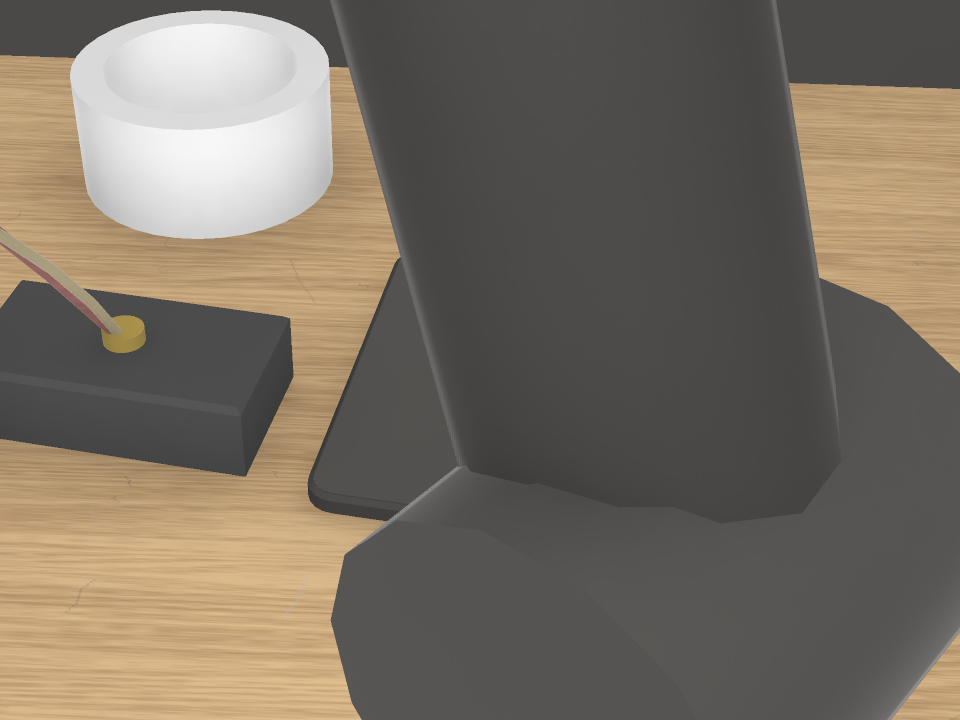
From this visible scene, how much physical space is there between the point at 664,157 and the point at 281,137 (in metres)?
0.391

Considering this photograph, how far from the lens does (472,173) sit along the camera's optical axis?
0.787ft

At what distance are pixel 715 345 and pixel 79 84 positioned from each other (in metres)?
0.426

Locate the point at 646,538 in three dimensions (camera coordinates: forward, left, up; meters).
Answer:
(0.254, -0.026, -0.028)

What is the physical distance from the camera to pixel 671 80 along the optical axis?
0.233 metres

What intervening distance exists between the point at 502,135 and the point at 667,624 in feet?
0.258

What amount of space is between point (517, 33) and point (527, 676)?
0.106m

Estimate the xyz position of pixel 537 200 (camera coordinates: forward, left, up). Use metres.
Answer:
(0.238, -0.009, 0.024)

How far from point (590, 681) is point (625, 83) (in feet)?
0.309

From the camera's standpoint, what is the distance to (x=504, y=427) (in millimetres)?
262

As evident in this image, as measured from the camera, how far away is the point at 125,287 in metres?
0.594

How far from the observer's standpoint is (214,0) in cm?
223.4

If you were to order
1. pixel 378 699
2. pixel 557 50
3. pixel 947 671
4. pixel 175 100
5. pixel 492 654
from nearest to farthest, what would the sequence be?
pixel 557 50, pixel 492 654, pixel 378 699, pixel 947 671, pixel 175 100

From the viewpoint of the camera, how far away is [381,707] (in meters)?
0.302

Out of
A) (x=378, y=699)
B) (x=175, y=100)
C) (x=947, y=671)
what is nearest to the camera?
(x=378, y=699)

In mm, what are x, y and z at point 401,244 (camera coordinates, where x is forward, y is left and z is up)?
(269, 13, 19)

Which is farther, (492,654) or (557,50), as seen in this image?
(492,654)

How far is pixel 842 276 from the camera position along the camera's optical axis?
611 mm

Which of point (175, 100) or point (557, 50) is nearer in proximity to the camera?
point (557, 50)

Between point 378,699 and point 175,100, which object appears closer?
point 378,699

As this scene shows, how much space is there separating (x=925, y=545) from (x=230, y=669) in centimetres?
22.8

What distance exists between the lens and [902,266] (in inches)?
24.30

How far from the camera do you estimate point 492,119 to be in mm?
234
